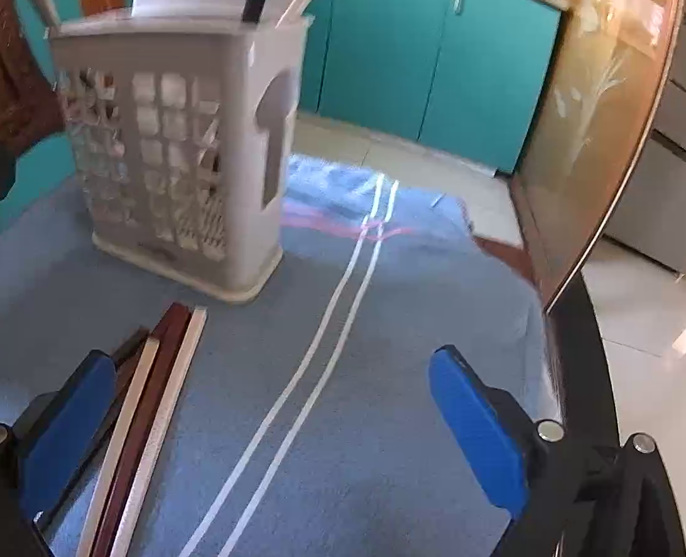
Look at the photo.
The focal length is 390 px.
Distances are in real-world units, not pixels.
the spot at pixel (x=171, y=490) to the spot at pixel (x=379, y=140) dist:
151.7 centimetres
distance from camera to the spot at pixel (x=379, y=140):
149.3 centimetres
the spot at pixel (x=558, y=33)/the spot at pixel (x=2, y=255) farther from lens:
the spot at pixel (x=558, y=33)
